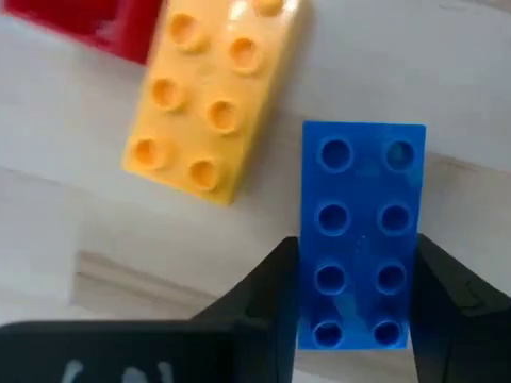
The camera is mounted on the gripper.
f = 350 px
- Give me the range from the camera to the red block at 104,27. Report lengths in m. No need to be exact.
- Approx. 0.10 m.
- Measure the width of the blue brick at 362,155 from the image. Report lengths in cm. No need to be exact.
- Approx. 3 cm.
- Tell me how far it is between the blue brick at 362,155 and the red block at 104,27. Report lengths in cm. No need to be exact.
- Approx. 9 cm.
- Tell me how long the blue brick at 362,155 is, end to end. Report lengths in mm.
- Approx. 59 mm.
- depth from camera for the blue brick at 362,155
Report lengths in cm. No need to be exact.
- Approx. 8 cm.
